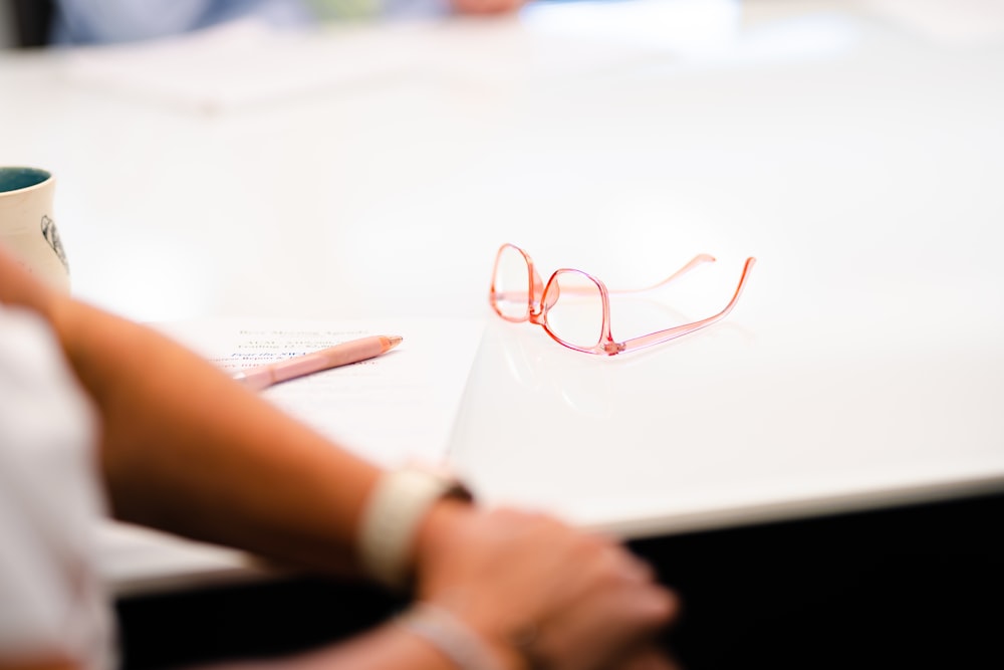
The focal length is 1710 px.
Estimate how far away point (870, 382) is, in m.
0.778
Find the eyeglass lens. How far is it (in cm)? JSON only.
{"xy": [574, 308], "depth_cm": 87.3}
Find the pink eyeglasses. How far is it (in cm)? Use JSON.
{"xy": [581, 302], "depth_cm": 88.0}
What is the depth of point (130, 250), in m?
0.985
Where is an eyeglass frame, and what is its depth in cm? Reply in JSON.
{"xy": [604, 292], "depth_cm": 81.9}
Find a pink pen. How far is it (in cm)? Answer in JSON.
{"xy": [316, 362], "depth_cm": 79.2}
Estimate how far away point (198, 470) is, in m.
0.672
